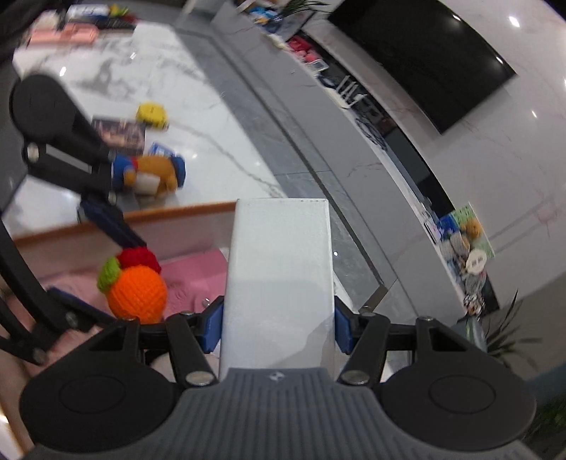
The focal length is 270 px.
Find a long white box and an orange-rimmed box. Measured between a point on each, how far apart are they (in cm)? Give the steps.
Long white box: at (279, 269), depth ~ 13.4 cm
Orange-rimmed box: at (184, 211), depth ~ 20.3 cm
Offset across the image ~ 8.5 cm
Depth offset = 20.3 - 13.4 = 6.9 cm
Straight-line distance = sqrt(offset across the image**2 + depth offset**2) = sqrt(8.5**2 + 6.9**2) = 10.9 cm
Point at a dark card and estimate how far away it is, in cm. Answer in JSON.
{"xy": [120, 133], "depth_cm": 28.8}
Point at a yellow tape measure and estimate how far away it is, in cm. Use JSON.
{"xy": [152, 113], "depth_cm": 34.6}
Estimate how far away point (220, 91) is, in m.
1.330
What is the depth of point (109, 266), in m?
0.134
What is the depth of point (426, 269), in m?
1.332
